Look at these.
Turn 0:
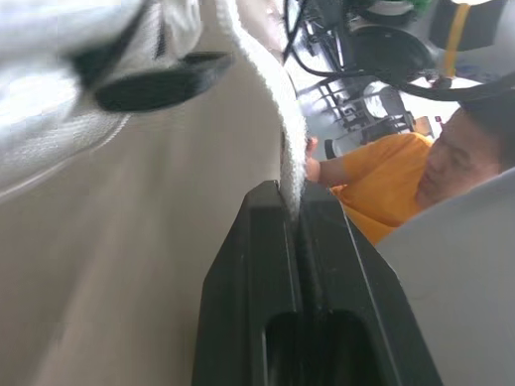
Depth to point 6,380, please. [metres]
The camera is 0.085 metres from point 6,380.
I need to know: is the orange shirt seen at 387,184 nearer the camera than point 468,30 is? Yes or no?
No
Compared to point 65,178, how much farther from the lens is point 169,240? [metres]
Something like 0.034 metres.
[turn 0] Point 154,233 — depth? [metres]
Approximately 0.141 metres.
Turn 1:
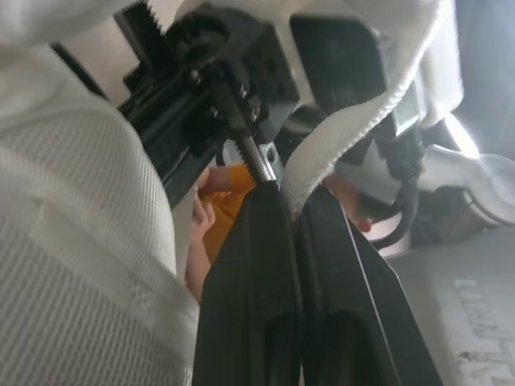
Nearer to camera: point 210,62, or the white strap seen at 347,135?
The white strap seen at 347,135 is in front.
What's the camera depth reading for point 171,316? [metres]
Approximately 0.085 metres.
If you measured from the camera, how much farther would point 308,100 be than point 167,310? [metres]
Point 308,100 is farther by 0.068 metres.
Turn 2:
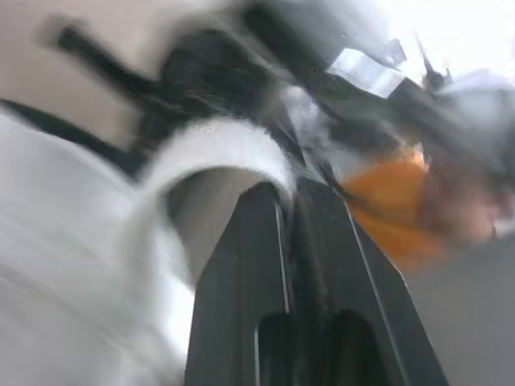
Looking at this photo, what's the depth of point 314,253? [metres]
Somewhere near 0.066 metres.
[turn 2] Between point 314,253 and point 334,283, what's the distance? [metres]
Around 0.006 metres, point to point.
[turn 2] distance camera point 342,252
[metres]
0.066 metres, roughly.
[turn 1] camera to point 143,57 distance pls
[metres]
Estimated at 0.146 metres.
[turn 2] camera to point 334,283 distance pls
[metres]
About 0.061 metres.
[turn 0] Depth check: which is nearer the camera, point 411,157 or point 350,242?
Closer: point 350,242
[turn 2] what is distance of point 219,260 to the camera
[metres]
Maybe 0.066 metres.
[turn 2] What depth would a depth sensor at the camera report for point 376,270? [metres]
Point 376,270 sits about 0.064 metres away.
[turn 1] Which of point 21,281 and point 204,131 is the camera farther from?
Point 204,131.
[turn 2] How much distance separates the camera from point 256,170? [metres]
0.085 metres.
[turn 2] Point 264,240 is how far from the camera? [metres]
Looks like 0.068 metres.
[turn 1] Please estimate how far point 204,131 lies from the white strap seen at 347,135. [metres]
They're about 0.073 metres apart.
